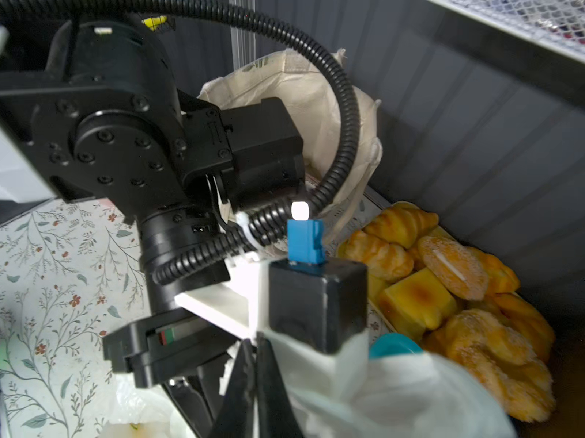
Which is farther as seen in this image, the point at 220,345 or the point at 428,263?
the point at 428,263

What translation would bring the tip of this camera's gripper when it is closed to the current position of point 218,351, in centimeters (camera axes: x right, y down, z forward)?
(-2.5, 1.7, 3.3)

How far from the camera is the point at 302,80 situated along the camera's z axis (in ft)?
1.347

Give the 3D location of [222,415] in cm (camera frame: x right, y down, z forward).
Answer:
(-1.8, 4.5, 5.9)

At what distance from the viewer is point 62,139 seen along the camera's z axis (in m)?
0.087

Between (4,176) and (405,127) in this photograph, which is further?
(405,127)

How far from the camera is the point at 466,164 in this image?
0.446 meters

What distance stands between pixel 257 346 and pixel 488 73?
17.58 inches

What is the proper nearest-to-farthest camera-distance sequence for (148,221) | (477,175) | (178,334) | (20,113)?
(20,113)
(178,334)
(148,221)
(477,175)

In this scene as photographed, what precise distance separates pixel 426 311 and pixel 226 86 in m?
0.431

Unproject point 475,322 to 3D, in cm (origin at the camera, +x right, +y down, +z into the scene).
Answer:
(24.4, 13.1, 37.8)

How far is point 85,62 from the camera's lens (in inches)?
3.39

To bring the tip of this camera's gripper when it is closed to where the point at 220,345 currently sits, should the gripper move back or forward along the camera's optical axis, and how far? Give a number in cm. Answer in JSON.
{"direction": "forward", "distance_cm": 3.6}

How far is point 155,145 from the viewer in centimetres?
10.1

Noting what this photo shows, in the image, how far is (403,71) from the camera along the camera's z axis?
43.4 centimetres

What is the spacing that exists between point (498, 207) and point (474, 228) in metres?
0.058

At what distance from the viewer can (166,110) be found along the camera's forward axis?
0.322 feet

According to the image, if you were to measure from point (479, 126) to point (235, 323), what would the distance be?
0.456 meters

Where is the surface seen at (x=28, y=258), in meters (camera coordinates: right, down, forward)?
(-0.512, 0.072, 0.407)

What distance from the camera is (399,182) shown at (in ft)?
1.828

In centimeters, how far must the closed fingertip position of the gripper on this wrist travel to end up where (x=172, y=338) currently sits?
4.9

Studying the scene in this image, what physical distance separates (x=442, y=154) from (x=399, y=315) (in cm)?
26.7

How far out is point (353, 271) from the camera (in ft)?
0.299

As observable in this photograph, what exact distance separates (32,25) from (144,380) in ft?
0.527

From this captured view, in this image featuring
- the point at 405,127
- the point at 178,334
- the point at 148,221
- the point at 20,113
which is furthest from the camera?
the point at 405,127

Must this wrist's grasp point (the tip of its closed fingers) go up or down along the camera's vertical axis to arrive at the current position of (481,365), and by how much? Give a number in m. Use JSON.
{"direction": "down", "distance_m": 0.120}

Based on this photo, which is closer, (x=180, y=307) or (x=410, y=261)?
(x=180, y=307)
